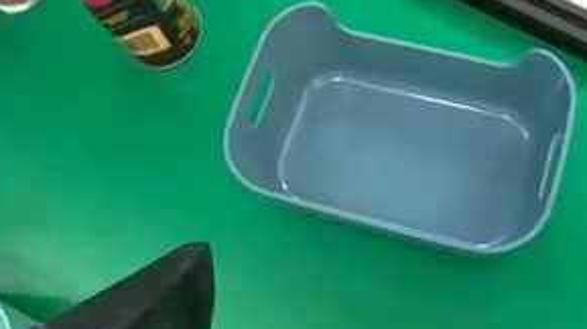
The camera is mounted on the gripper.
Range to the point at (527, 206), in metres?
0.321 metres.
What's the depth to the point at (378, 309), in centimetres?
33.9 centimetres.
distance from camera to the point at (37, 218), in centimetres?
39.9 centimetres.
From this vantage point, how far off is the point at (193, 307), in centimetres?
9.4 centimetres.
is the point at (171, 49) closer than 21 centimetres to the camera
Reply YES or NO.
NO.
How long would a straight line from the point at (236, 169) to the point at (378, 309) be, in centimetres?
10.4 centimetres.
